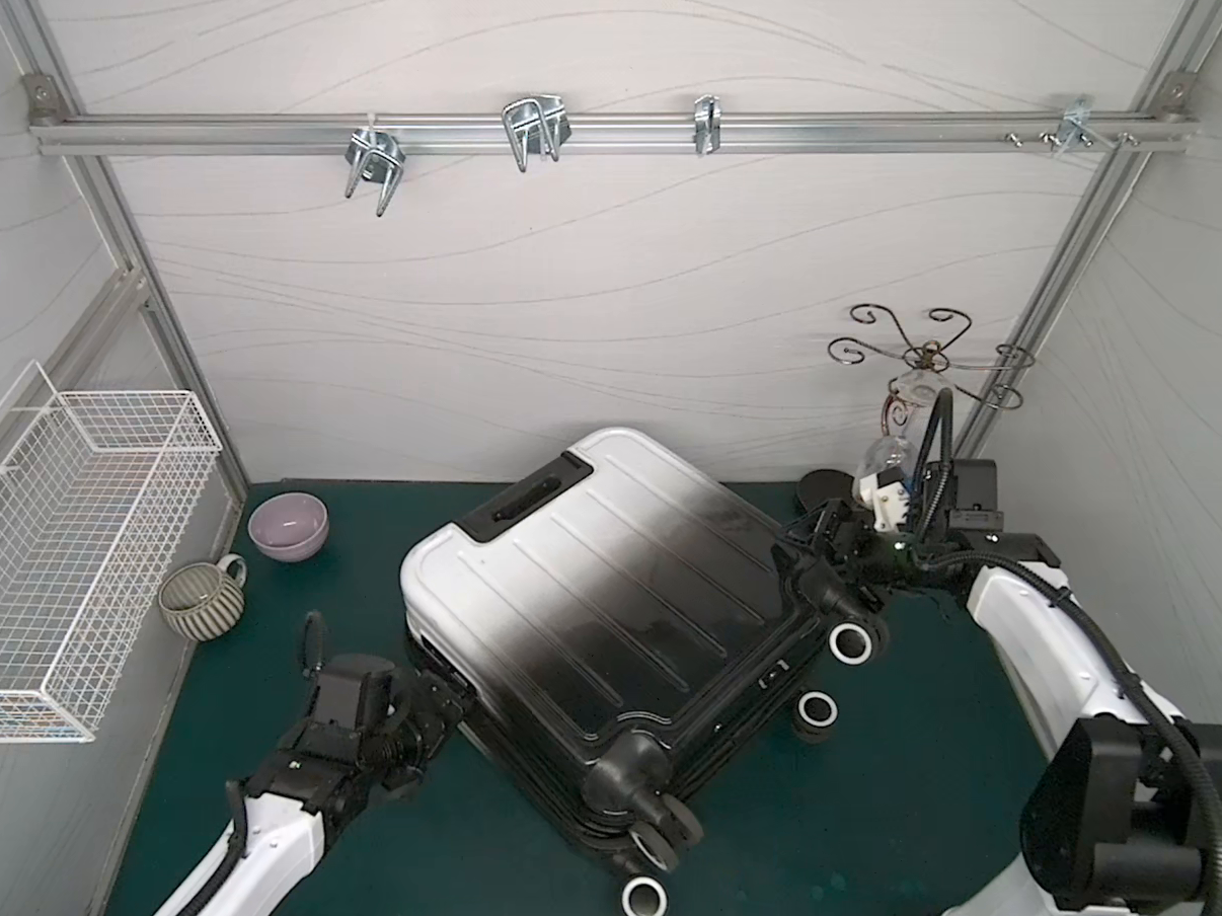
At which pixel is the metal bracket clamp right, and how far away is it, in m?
(1078, 125), 0.783 m
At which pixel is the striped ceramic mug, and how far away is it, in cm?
(198, 598), 106.8 cm
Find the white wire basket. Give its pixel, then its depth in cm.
(10, 601), 69.6 cm
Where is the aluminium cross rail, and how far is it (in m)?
(50, 134), 0.784 m
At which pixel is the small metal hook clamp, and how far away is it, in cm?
(707, 135), 79.6 cm
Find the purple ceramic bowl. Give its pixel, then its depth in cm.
(288, 526), 114.6 cm
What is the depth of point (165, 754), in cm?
94.0
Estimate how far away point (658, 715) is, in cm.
73.1
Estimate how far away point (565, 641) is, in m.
0.79
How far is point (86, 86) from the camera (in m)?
0.81
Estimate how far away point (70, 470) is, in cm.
79.2
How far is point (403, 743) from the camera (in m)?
0.73
